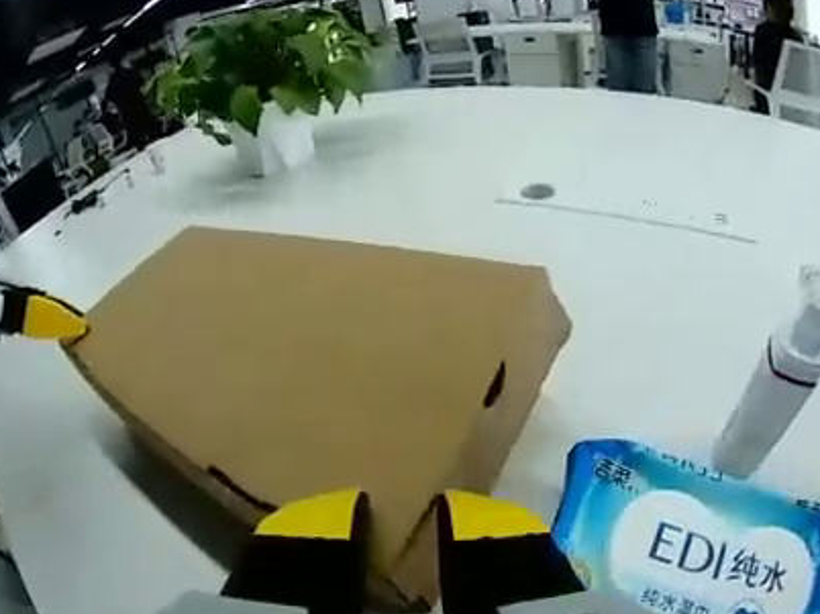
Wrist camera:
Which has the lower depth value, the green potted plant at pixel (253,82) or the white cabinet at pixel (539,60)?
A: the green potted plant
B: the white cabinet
A: the green potted plant
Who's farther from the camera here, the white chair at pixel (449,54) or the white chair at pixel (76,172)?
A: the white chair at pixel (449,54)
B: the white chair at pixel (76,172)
B: the white chair at pixel (76,172)
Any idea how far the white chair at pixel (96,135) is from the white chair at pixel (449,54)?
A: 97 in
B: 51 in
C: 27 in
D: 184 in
D: 184 in
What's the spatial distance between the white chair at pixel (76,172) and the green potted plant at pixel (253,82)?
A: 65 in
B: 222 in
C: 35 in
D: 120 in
B: 222 in
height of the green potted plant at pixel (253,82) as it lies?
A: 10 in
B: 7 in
A: 10 in
